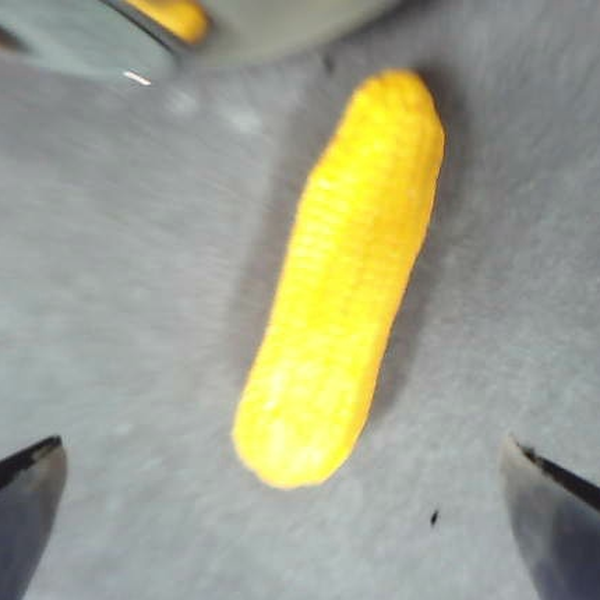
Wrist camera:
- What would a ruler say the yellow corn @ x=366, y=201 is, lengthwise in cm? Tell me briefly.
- The actual length of the yellow corn @ x=366, y=201 is close to 13.7cm.
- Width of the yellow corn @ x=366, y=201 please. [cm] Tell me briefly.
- The true width of the yellow corn @ x=366, y=201 is 3.8cm.
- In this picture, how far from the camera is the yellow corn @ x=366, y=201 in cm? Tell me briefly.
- The yellow corn @ x=366, y=201 lies at roughly 18.7cm from the camera.
